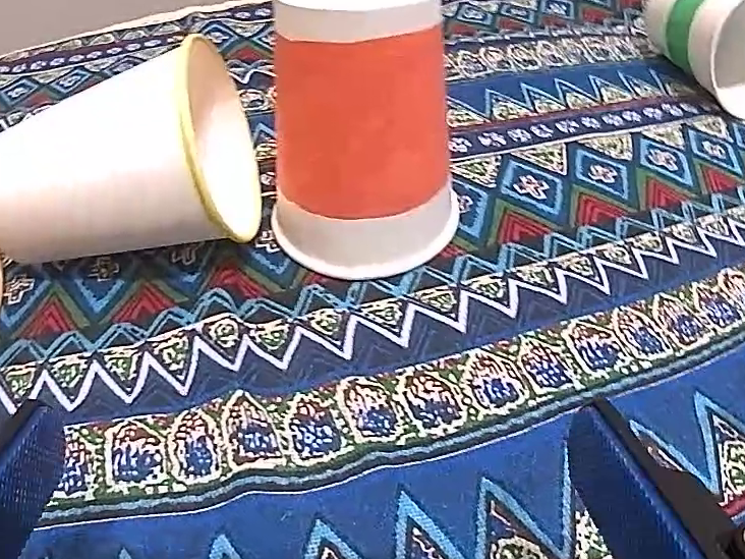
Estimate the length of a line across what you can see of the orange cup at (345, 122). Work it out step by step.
Actual size ≈ 5.6 cm
Opposite edges: (274, 123), (446, 122)
Size in the image = √((446 − 274)² + (123 − 122)²) = 172 px
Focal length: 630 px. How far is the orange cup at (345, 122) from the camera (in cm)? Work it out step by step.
Depth = focal length × actual size ÷ size in the image = 630 × 5.6 ÷ 172 = 20.5 cm
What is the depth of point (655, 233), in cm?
22.1
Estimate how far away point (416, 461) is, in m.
0.16
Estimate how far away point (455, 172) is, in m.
0.26
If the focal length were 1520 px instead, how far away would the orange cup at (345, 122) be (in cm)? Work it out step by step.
Depth = focal length × actual size ÷ size in the image = 1520 × 5.6 ÷ 172 = 49.5 cm
